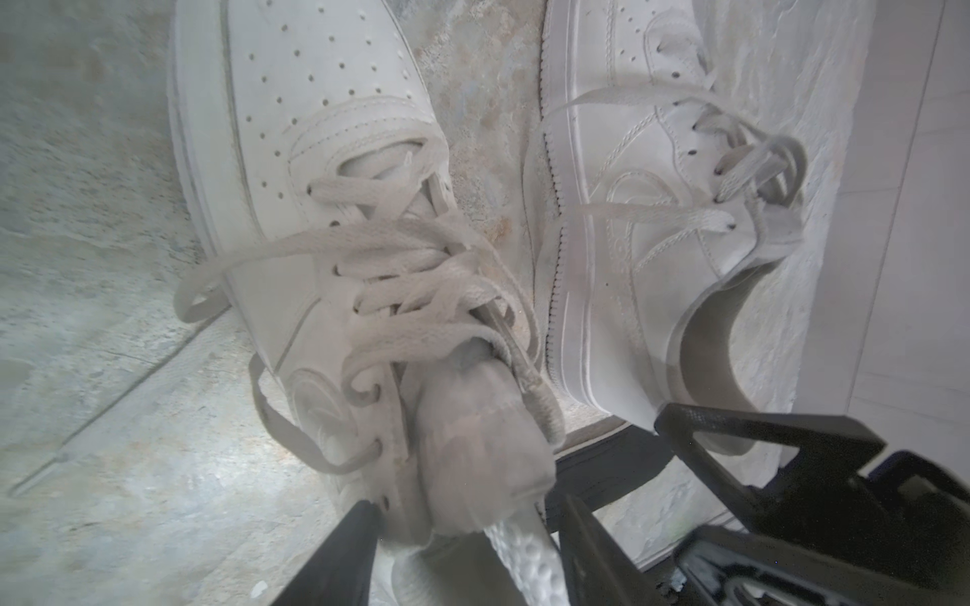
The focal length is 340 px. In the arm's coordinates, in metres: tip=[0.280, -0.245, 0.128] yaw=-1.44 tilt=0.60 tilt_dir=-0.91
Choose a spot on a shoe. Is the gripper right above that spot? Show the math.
Shoe: at (678, 186)
Spot straight below the gripper: (369, 383)
Gap right in the image ≈ 0.121 m
Gap up in the image ≈ 0.094 m
Image right, in the arm's axes = (cos(yaw), sin(yaw)) = (cos(-1.44), sin(-1.44)) = (0.130, -0.991)
Image up, in the arm's axes = (-sin(yaw), cos(yaw)) = (0.991, 0.130)
Move = gap right * image right + gap up * image up = 0.121 * (0.130, -0.991) + 0.094 * (0.991, 0.130) = (0.109, -0.108) m
Target = tip + move = (0.280, -0.245) + (0.109, -0.108) = (0.389, -0.353) m
Distance to move = sqrt(0.109^2 + (-0.108)^2) = 0.153 m
Lined up (within 0.02 m)? 0.153 >= 0.02, so no
